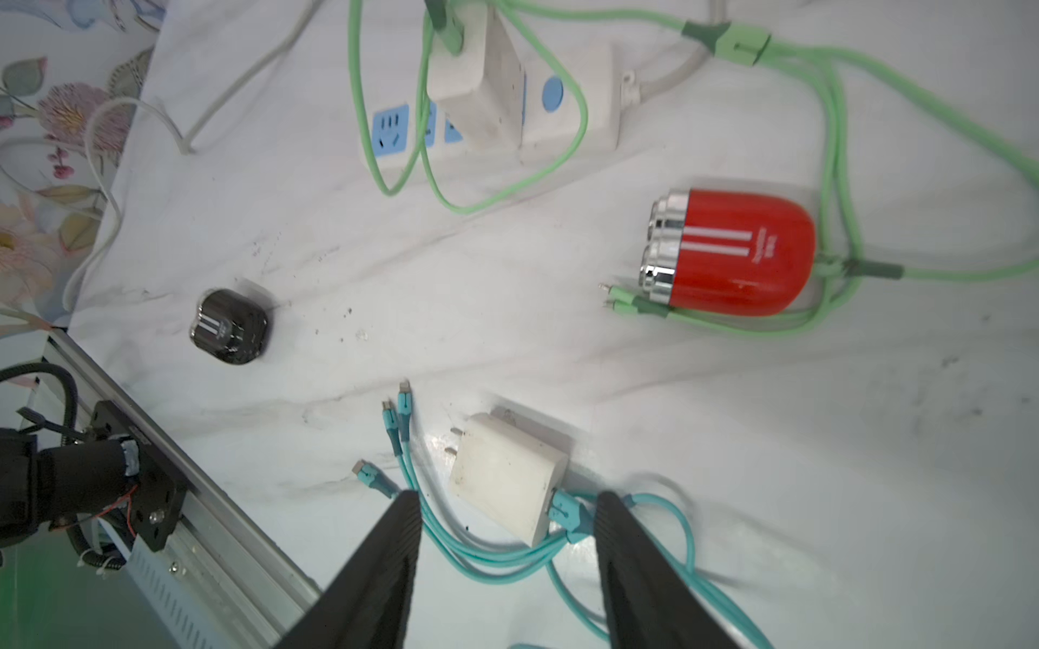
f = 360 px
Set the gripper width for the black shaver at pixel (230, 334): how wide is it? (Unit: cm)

Approximately 7.4 centimeters

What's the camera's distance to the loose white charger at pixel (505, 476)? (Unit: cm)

Approximately 20.6 centimeters

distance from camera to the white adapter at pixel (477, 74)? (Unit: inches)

Approximately 6.8 inches

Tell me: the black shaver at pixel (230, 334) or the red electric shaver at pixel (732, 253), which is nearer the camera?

The red electric shaver

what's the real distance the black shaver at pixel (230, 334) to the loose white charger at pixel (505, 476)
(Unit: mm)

Approximately 280 millimeters

